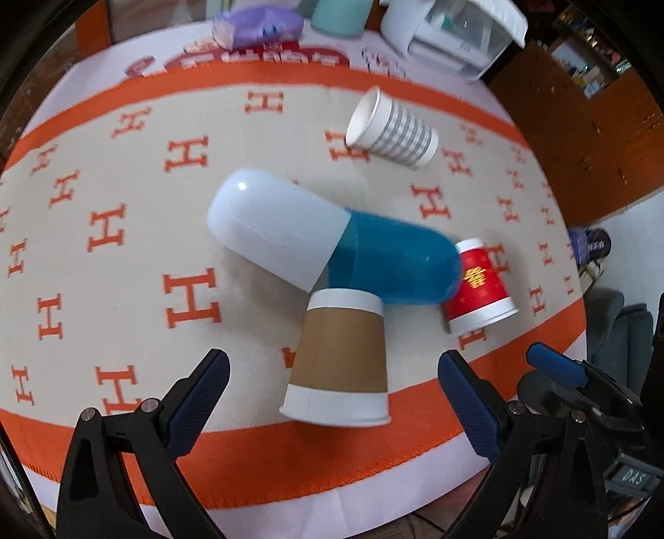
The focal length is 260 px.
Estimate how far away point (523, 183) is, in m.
0.36
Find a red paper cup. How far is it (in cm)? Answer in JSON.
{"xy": [482, 302], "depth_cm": 18.4}
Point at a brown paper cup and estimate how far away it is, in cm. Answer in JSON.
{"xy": [337, 386], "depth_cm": 13.5}
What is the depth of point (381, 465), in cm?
18.6
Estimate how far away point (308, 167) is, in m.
0.23
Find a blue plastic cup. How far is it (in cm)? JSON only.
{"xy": [402, 263], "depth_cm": 17.0}
